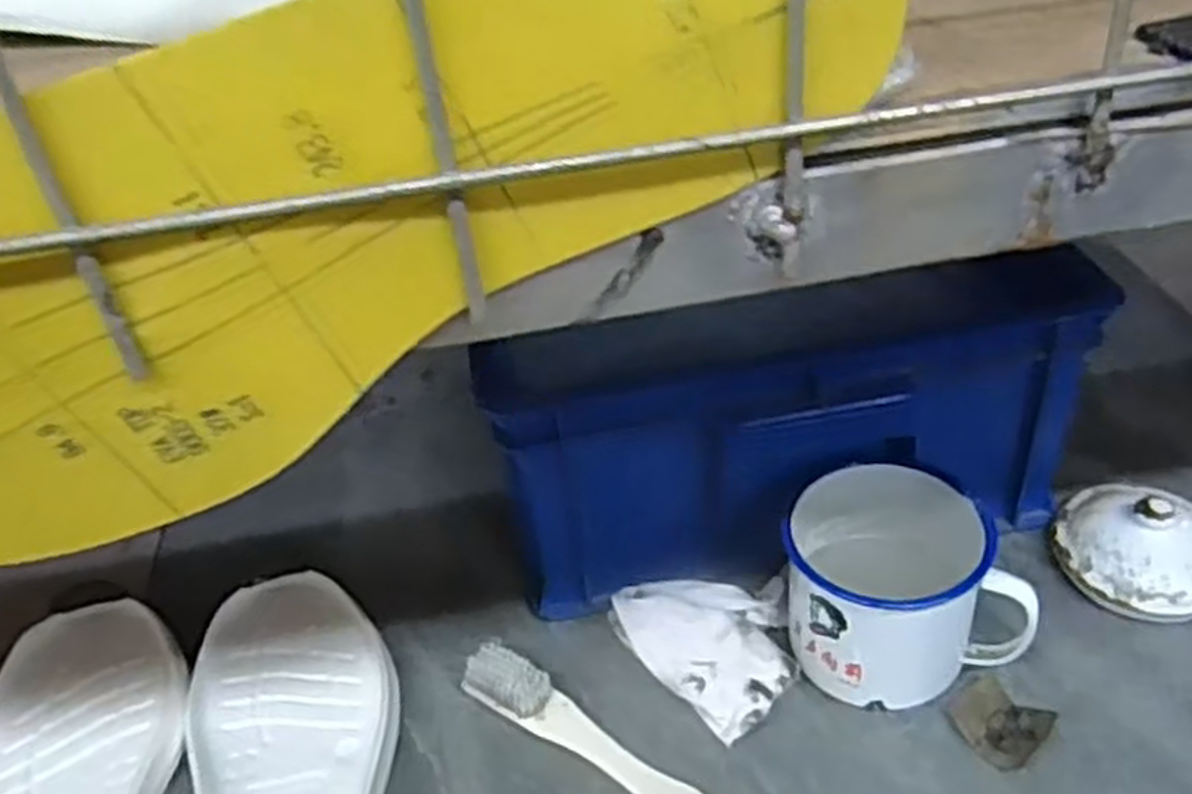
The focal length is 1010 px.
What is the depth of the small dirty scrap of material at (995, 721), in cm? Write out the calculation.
Edges: (953, 695), (1040, 748)
Real size ≈ 5.3 cm
Apparent size = √((1040 − 953)² + (748 − 695)²) = 102 px
Distance from the camera = focal length × real size / apparent size = 1010 × 5.3 / 102 = 52.5 cm
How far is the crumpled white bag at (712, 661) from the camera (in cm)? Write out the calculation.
Edges: (612, 621), (783, 621)
Real size ≈ 9.6 cm
Apparent size = 783 − 612 = 171 px
Distance from the camera = focal length × real size / apparent size = 1010 × 9.6 / 171 = 56.7 cm
